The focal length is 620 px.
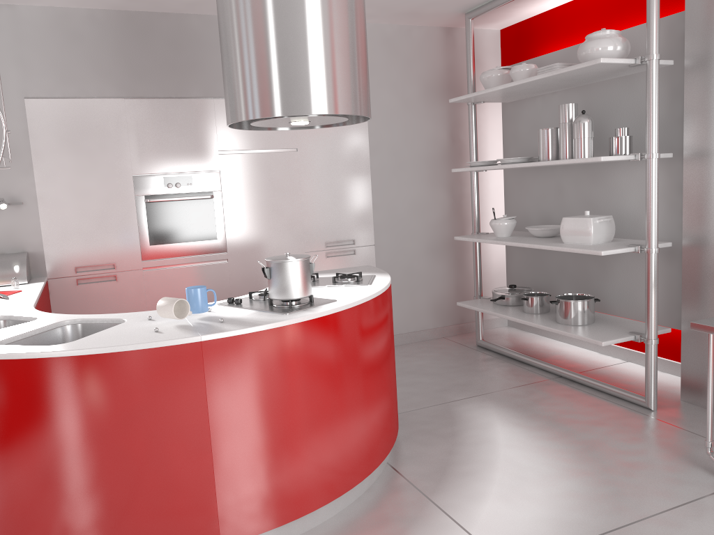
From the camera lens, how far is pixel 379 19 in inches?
186

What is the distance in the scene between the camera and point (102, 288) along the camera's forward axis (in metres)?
4.23

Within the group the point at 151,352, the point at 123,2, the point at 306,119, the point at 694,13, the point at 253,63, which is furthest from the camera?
the point at 123,2

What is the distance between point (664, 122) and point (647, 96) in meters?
0.41

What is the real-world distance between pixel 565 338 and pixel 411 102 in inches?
89.7

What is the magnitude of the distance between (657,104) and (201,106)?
9.59 feet

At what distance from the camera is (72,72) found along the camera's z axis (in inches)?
158

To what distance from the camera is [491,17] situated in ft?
16.0

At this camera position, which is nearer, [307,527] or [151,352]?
[151,352]

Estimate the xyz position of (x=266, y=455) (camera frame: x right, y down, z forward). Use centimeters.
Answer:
(-34, 70, 229)

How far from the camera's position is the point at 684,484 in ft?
8.74

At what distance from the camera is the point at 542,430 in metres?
3.31

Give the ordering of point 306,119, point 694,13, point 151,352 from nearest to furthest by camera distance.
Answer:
point 151,352, point 306,119, point 694,13

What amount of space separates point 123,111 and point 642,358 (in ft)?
12.9

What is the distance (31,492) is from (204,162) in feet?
9.07

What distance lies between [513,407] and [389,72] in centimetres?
278

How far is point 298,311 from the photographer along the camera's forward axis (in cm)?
244

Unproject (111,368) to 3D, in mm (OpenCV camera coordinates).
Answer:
(-819, 338, 2061)

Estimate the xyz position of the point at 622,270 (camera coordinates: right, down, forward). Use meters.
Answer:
(1.71, 0.02, 3.99)

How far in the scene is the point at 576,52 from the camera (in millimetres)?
4149

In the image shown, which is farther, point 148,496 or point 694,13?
point 694,13

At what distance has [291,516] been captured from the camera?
7.80 ft
